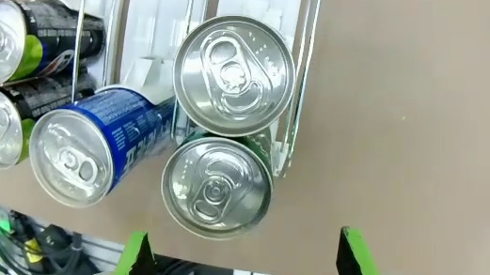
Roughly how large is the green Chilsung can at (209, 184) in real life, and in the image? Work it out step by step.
Actual size ≈ 5.0 cm
Edges: (162, 186), (272, 183)
Apparent size = √((272 - 162)² + (186 - 183)²) = 110 px
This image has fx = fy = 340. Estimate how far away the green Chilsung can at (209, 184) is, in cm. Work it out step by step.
Distance from the camera = focal length · actual size / apparent size = 340 · 5.0 / 110 = 15.5 cm
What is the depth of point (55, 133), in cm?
14.9
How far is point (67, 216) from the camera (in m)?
0.33
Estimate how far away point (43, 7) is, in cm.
18.1
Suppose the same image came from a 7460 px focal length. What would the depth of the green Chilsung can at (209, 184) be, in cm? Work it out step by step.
Distance from the camera = focal length · actual size / apparent size = 7460 · 5.0 / 110 = 339.1 cm
